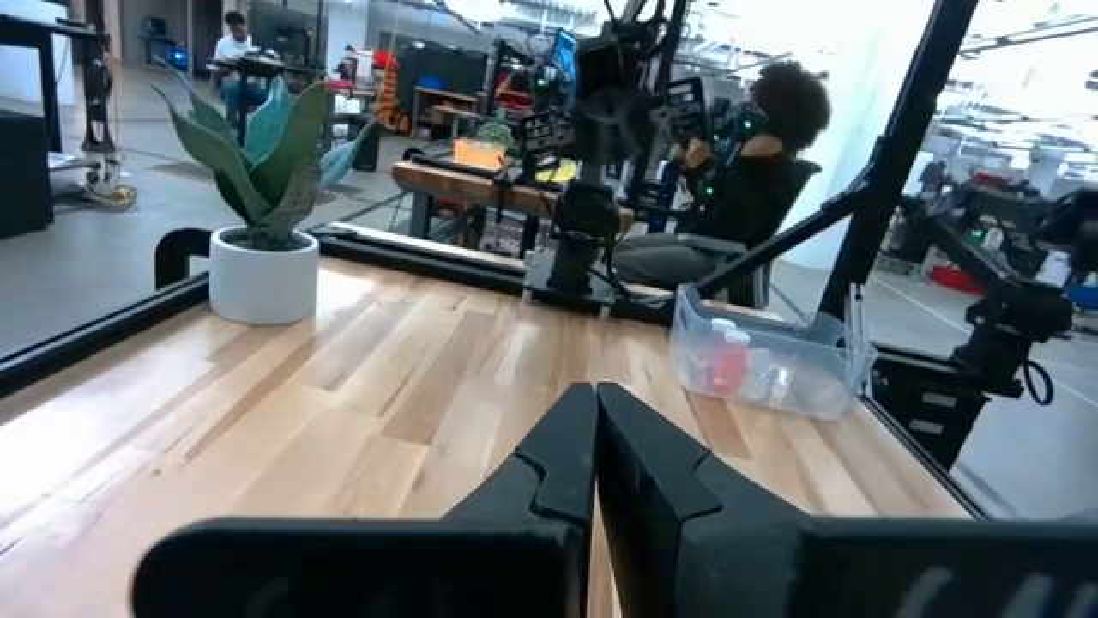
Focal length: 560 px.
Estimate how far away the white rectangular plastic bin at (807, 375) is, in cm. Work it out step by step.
Real size ≈ 21.3 cm
Edge pixels: (671, 336), (866, 376)
Size in the image = √((866 − 671)² + (376 − 336)²) = 199 px
Depth = focal length × real size / size in the image = 560 × 21.3 / 199 = 59.9 cm
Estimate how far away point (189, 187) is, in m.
4.189
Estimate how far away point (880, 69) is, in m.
4.549
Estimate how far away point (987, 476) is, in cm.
237.7
